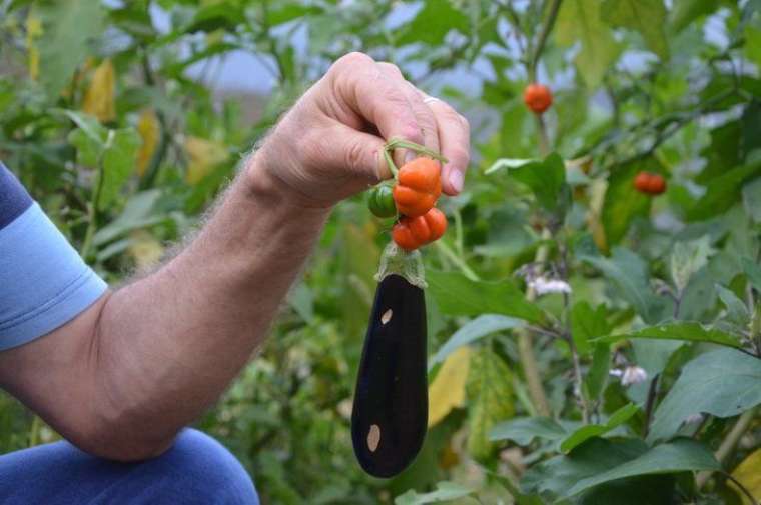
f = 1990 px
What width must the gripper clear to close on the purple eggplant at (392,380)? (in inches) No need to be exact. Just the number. 2
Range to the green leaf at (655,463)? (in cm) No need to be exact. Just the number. 153
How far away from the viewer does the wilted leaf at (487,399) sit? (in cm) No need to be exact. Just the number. 203
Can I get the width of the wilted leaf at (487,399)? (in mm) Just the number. 45
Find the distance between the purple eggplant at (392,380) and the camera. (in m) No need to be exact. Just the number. 1.40
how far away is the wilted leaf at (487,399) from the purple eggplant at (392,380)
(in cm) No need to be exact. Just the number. 65
